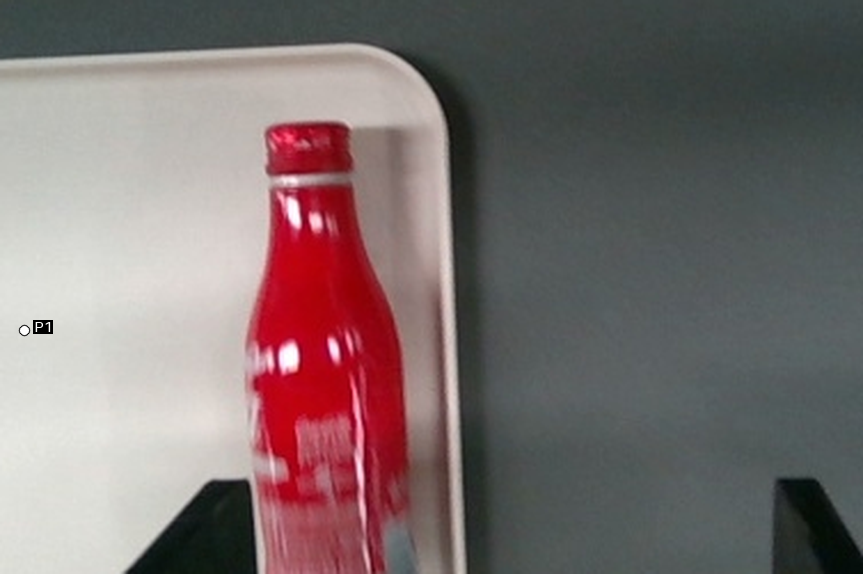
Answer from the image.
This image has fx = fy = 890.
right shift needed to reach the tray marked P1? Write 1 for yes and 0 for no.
0
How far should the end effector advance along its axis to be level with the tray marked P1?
0.182 metres
